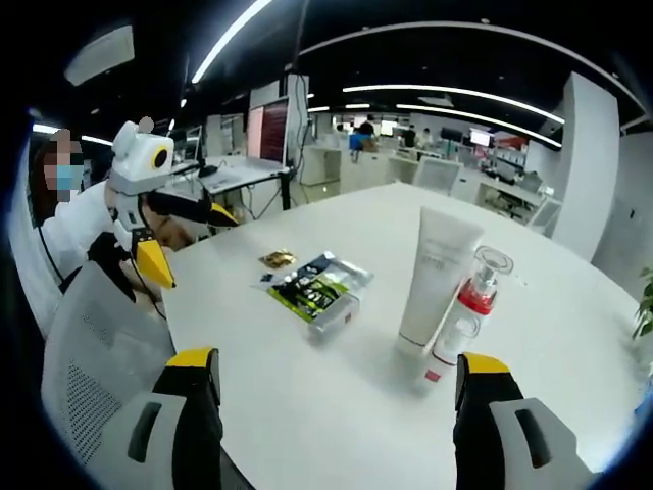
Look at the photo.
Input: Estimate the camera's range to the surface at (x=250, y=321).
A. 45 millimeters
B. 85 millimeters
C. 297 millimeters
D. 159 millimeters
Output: C
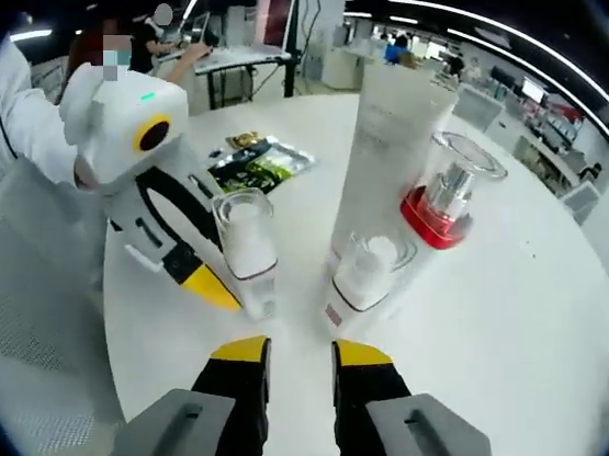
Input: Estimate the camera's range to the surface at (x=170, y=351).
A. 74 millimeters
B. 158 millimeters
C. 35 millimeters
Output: B
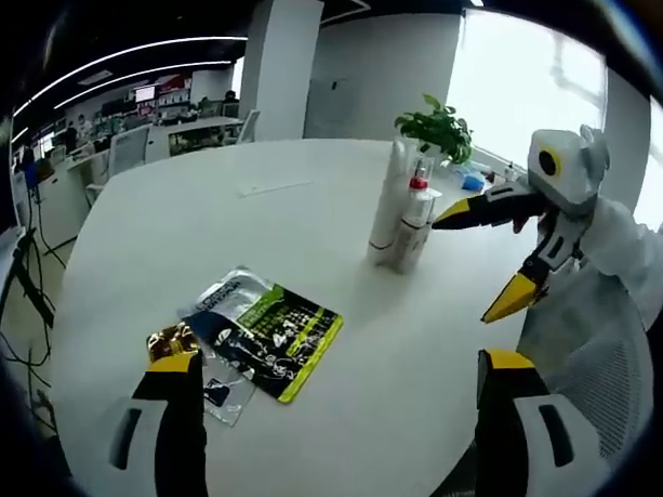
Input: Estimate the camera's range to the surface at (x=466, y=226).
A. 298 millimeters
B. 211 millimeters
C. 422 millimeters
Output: B
